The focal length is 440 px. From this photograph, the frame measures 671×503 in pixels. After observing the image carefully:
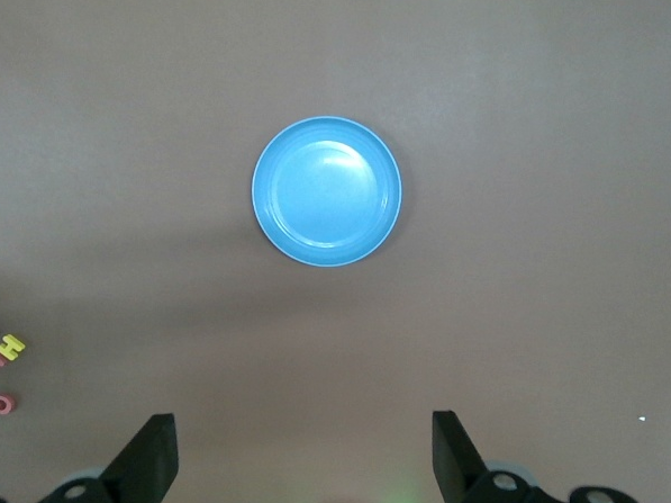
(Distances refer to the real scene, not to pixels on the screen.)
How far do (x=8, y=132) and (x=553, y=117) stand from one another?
0.738m

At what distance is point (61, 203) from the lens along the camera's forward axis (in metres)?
0.613

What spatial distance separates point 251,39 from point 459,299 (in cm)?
45.1

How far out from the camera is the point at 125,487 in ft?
0.370

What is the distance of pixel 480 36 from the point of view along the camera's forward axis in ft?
1.816

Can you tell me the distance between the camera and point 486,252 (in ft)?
1.998

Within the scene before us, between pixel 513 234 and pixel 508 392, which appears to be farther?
pixel 508 392

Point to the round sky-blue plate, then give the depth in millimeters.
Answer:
(325, 190), 592 millimeters

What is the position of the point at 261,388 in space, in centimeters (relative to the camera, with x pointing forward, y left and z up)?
(66.3, 11.4, -21.1)

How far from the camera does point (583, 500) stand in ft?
0.312

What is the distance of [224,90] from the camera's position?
57.7cm

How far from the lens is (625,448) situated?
666 millimetres

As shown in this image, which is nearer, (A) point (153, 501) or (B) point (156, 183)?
(A) point (153, 501)

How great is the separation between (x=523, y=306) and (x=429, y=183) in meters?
0.224

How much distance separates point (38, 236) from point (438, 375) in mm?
622

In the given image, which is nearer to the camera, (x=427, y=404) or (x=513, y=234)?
(x=513, y=234)

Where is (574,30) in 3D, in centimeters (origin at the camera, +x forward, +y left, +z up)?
(54.8, -30.1, 27.7)

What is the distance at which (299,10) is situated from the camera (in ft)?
1.821
